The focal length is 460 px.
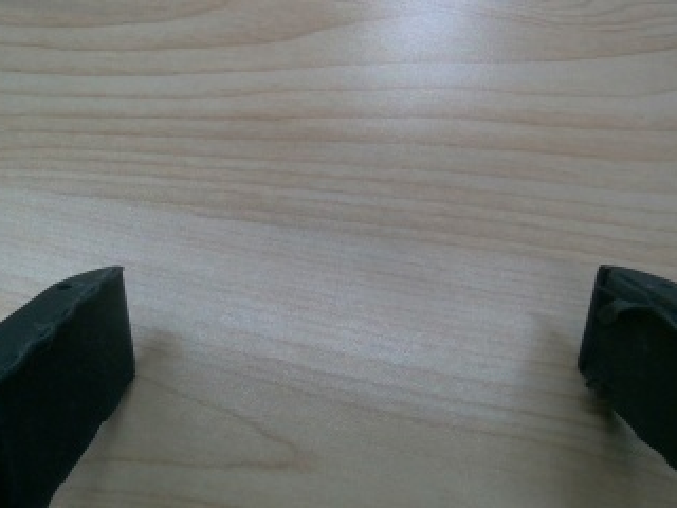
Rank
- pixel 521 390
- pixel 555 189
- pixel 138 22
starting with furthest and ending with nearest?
pixel 138 22, pixel 555 189, pixel 521 390

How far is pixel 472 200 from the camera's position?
11.6cm

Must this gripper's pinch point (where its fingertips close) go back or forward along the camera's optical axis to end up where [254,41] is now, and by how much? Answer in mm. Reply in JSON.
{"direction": "forward", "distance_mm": 26}

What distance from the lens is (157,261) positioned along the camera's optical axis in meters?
0.105

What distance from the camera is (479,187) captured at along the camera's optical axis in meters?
0.118

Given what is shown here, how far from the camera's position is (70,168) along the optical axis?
4.58 inches

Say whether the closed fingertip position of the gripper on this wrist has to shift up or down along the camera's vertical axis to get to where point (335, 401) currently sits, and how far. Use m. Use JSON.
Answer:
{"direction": "down", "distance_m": 0.023}

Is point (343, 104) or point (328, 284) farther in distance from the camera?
point (343, 104)

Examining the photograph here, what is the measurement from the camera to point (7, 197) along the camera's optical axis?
4.40 inches

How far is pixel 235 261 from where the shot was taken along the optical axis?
10.6cm

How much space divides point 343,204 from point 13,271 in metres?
0.079

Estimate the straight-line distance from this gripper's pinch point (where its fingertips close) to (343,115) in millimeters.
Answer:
47

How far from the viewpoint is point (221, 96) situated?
5.06 inches

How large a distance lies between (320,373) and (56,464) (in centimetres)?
4.9

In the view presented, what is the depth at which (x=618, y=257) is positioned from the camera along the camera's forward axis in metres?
0.110

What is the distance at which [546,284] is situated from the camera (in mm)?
106

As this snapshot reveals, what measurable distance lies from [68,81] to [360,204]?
9.4 cm

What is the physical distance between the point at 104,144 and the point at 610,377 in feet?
0.413

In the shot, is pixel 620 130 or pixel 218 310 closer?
pixel 218 310

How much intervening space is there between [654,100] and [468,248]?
76 millimetres

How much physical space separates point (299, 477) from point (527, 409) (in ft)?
0.155

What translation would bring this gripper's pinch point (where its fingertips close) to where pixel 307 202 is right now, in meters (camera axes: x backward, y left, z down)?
(-0.001, 0.011, -0.019)

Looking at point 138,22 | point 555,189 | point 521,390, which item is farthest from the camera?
point 138,22

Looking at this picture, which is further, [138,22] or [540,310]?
[138,22]

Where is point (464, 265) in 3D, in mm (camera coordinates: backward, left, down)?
(-108, -29, 3)

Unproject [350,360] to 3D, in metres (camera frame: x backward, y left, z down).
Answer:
(-0.097, -0.002, 0.022)

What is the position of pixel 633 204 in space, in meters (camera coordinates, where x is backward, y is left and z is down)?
(-0.117, -0.073, -0.012)
